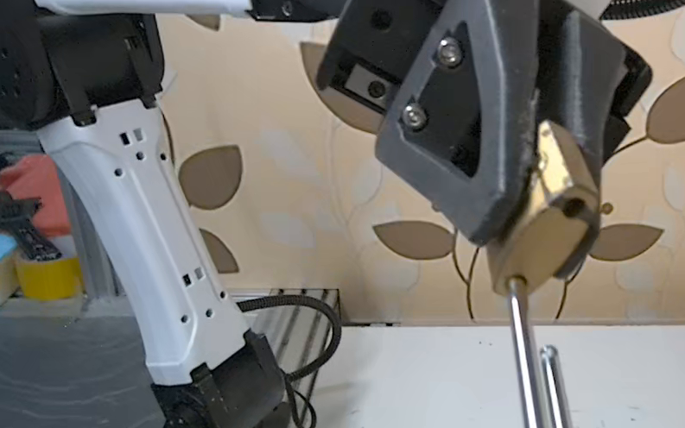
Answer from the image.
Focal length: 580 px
Prompt: Where along the depth axis is the spot at pixel (298, 321), counting from the camera?
Response: roughly 79.6 cm

Prompt: Is the separation between the spot at pixel (275, 82) and the camera under 200 cm? (yes/no)
Response: yes

Prompt: How far away from the viewer does the spot at pixel (376, 382) sit?
Response: roughly 68.9 cm

Prompt: In the actual world, the spot at pixel (275, 82) is how far from the spot at pixel (298, 321)?
Response: roughly 28.5 cm

Prompt: Camera-to-spot at pixel (352, 357) range?
Response: roughly 73.0 cm

Prompt: How far do you reckon the spot at pixel (376, 382) is from the spot at pixel (160, 176)?
Response: roughly 34.7 cm

Prompt: Find the distance between the spot at pixel (220, 395) and the camera.
Response: roughly 49.6 cm

Prompt: i need the depth for the spot at pixel (160, 176)
Response: roughly 46.6 cm

